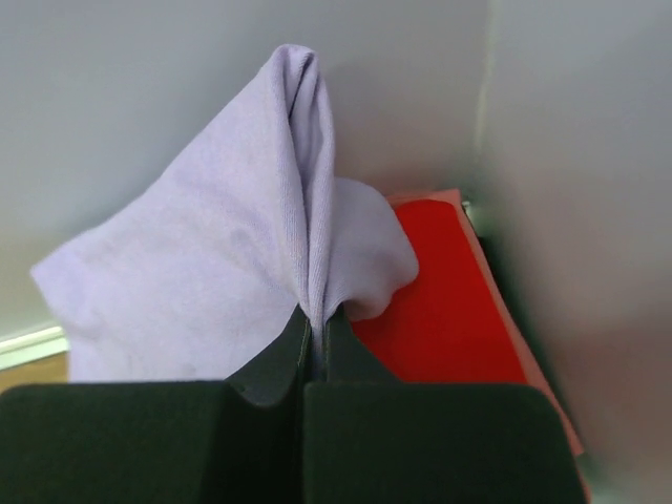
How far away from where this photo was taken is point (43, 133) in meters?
0.190

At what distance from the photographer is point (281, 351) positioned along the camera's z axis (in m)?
0.096

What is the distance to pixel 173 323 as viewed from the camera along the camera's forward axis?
0.630 ft

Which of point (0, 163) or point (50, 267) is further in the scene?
point (50, 267)

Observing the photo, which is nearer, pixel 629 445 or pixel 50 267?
pixel 629 445

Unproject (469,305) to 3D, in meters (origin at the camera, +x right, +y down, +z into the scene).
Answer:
(0.073, 0.028, 0.228)

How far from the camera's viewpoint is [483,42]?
0.651 ft

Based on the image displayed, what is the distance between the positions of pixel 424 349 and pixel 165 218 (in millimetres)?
147

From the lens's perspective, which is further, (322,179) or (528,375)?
(528,375)

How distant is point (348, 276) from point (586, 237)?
10.4cm

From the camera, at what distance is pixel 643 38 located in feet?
0.353

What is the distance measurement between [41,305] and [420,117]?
32.9 centimetres

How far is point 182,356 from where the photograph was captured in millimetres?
189

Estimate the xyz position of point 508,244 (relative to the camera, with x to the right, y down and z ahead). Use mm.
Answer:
(108, -6, 261)

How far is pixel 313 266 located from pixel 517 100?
132 mm

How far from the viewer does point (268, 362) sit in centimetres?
9.0

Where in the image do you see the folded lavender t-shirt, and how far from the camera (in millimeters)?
(221,273), 178 millimeters

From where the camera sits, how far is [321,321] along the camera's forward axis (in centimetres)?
11.9

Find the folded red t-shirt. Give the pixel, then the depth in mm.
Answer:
(446, 316), 226 mm
